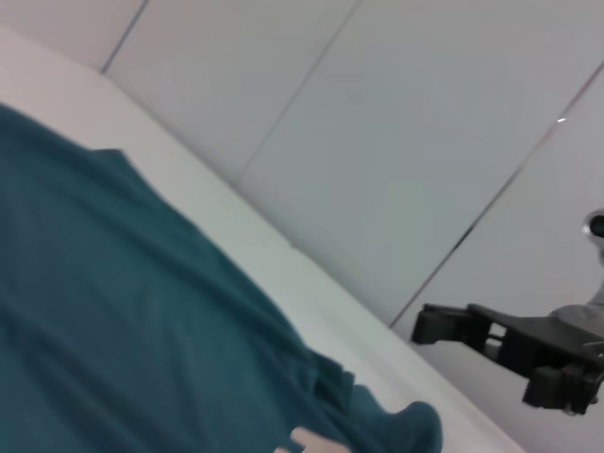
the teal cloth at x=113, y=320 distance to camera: 40.0 cm
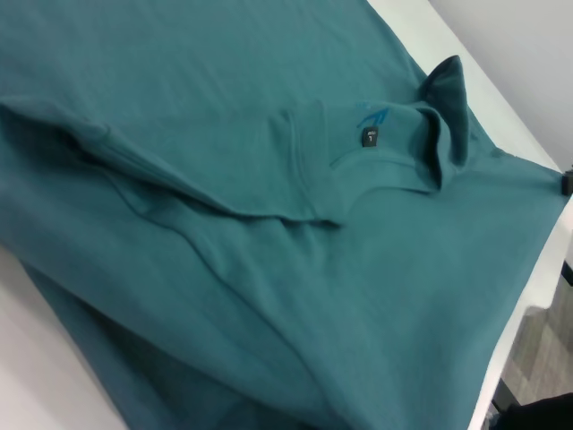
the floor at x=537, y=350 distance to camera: 220.6 cm
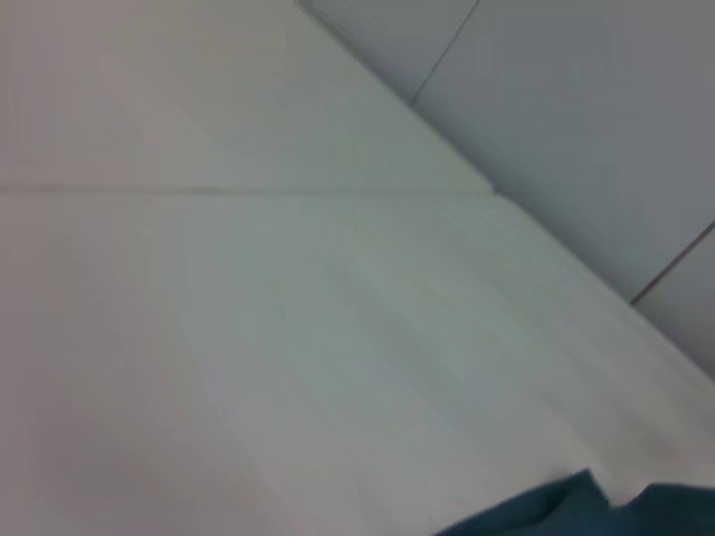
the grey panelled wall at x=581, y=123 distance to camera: 79.9 cm
